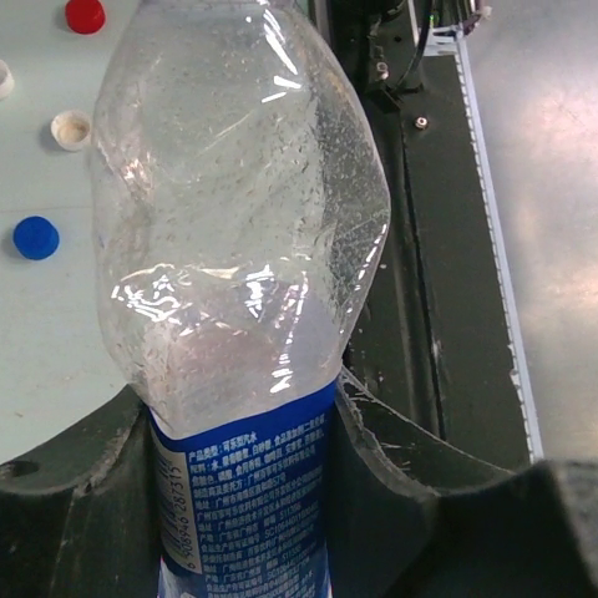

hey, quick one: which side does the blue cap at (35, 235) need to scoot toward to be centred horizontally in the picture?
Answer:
right
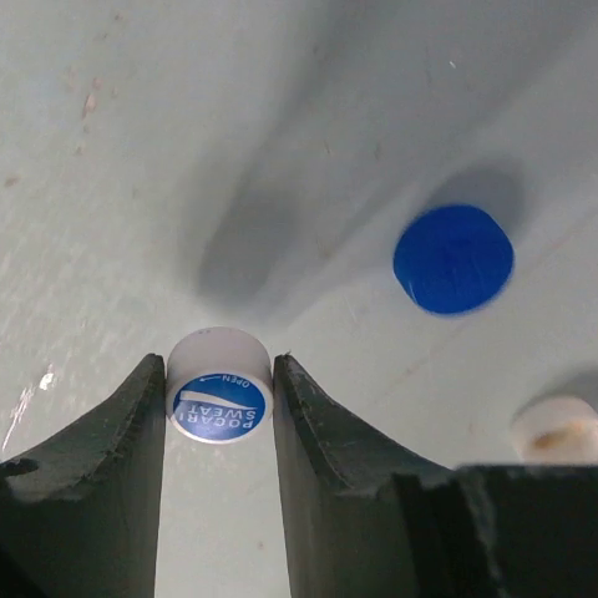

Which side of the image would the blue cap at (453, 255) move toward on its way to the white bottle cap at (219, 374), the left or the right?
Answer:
left
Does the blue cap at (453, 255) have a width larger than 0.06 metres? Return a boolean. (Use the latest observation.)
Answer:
false
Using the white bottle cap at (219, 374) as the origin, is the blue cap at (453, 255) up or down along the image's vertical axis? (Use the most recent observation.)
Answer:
up
